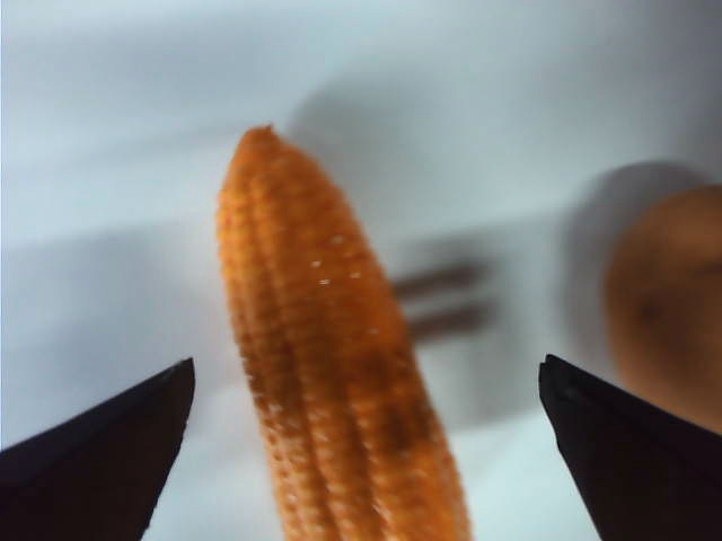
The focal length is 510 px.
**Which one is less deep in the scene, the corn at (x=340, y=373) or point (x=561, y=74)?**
The corn at (x=340, y=373)

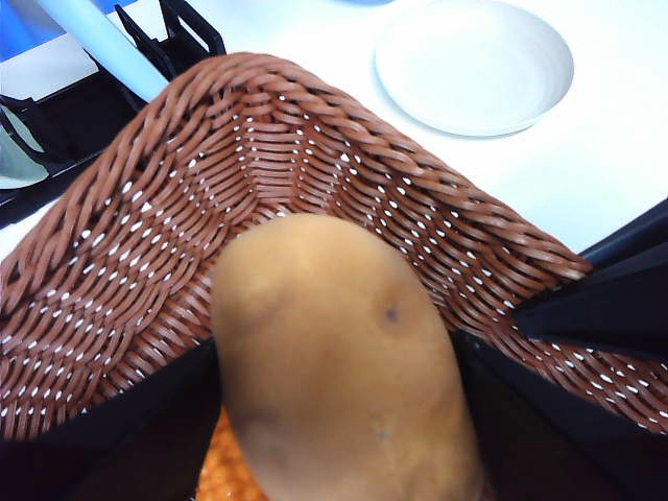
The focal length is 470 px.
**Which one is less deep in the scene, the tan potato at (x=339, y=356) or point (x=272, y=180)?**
The tan potato at (x=339, y=356)

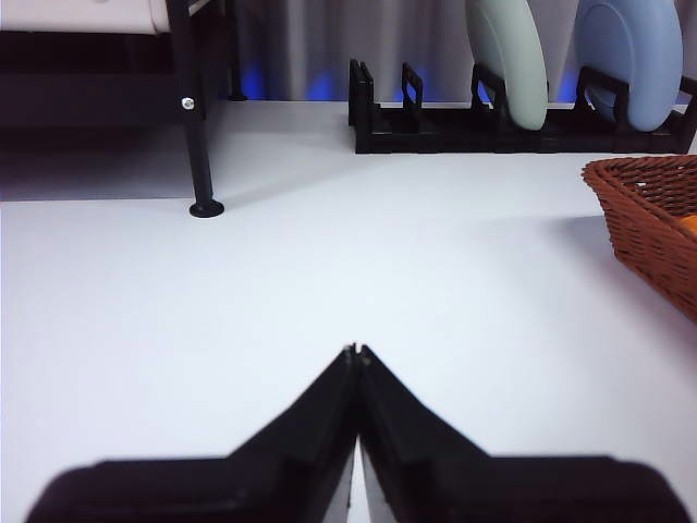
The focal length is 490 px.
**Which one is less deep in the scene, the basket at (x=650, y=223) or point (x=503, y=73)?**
The basket at (x=650, y=223)

